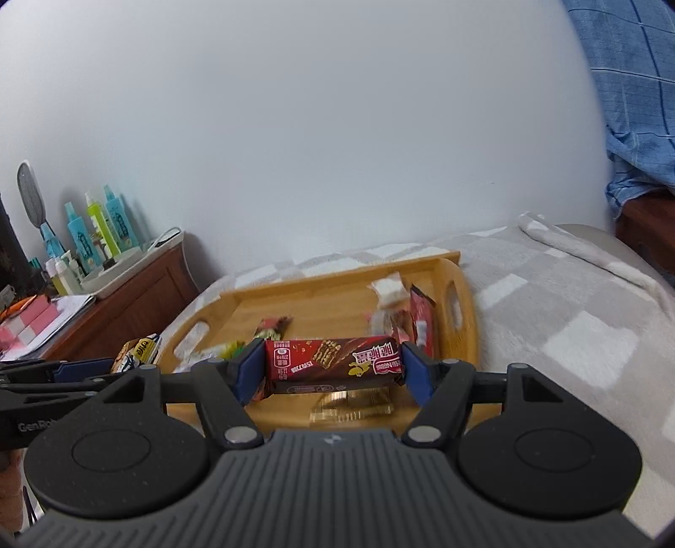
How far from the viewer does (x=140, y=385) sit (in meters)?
0.08

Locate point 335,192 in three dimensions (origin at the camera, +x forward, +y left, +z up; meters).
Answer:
(0.604, -0.003, 0.149)

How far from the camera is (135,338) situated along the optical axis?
1.759ft

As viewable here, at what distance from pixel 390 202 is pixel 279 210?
234 mm

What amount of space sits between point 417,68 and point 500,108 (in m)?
0.17

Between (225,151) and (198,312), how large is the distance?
1.193 ft

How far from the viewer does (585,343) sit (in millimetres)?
216

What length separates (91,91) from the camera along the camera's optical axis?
0.60 metres

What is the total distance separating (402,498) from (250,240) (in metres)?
0.70

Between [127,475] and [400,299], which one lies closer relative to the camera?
[127,475]

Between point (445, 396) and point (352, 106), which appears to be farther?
point (352, 106)

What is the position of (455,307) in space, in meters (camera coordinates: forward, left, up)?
(0.307, -0.126, -0.041)

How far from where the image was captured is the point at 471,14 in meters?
0.37

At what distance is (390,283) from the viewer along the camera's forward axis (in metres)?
0.37

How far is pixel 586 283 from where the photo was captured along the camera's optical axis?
288mm

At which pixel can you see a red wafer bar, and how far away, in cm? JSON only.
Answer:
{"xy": [333, 363], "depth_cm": 13.2}

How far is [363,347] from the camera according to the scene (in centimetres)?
13.8

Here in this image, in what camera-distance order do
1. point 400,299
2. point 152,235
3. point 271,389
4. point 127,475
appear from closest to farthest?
point 127,475
point 271,389
point 400,299
point 152,235
